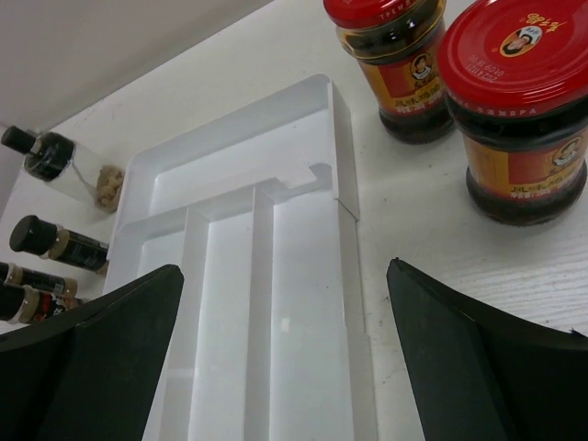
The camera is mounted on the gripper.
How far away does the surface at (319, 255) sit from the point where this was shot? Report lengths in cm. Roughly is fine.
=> about 30 centimetres
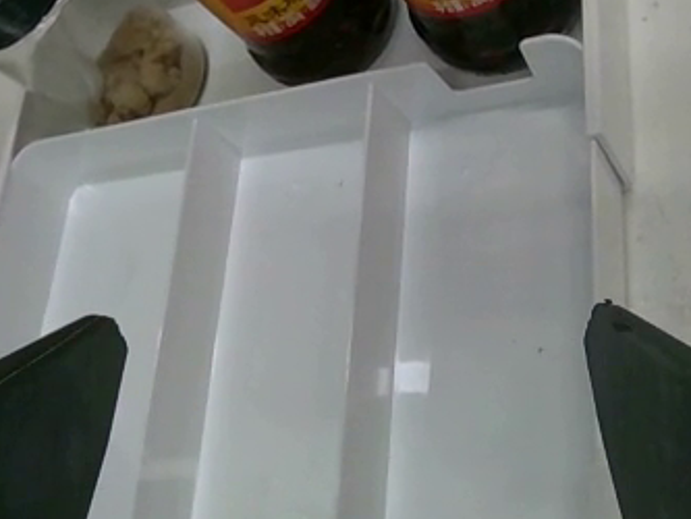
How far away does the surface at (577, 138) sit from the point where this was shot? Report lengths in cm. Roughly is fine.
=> about 28 centimetres
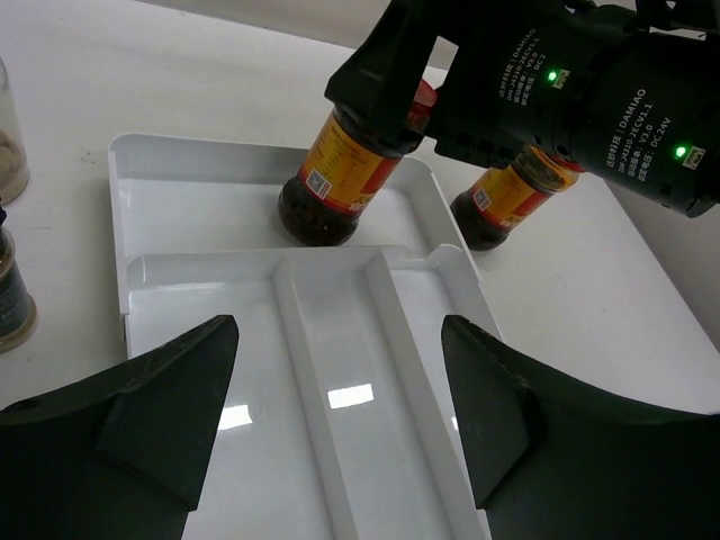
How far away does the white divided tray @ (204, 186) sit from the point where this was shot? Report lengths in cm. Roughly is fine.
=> about 35 centimetres
